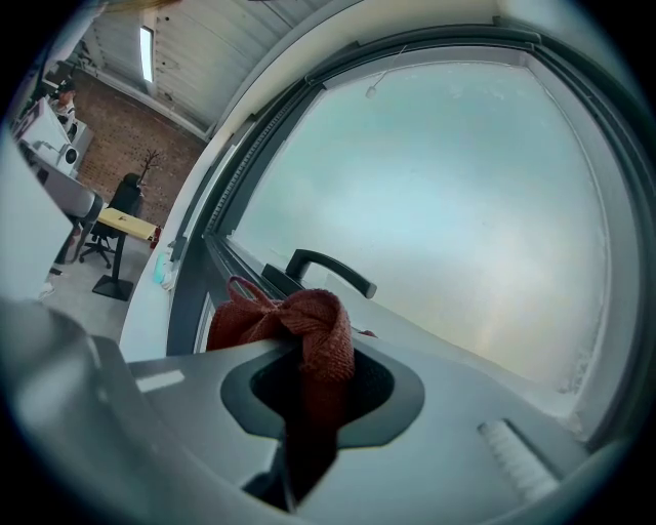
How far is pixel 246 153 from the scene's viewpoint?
43.6 cm

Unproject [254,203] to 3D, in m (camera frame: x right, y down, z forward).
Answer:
(-0.224, -0.164, 0.442)

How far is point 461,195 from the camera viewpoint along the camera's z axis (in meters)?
0.14

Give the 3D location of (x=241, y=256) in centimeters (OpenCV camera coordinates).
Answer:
(-17.1, 0.1, 28.6)

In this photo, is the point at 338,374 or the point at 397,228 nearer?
the point at 338,374

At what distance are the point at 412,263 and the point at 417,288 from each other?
0.03m

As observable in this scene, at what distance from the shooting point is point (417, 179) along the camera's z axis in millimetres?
175

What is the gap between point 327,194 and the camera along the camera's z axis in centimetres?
26.1

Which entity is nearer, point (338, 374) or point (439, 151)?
point (338, 374)

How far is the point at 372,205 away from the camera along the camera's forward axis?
20.3cm

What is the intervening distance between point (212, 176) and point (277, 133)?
1.62 m

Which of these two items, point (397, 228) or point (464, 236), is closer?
point (464, 236)

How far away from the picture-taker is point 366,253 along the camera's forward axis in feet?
0.61

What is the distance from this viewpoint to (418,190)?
0.17 m

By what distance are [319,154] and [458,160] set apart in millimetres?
284

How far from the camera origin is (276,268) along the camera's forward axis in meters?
0.21

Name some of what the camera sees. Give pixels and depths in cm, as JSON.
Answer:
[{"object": "cloth", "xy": [303, 333], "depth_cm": 7.2}, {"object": "handle", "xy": [338, 267], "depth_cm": 15.1}]

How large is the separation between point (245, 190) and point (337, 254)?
0.43 metres
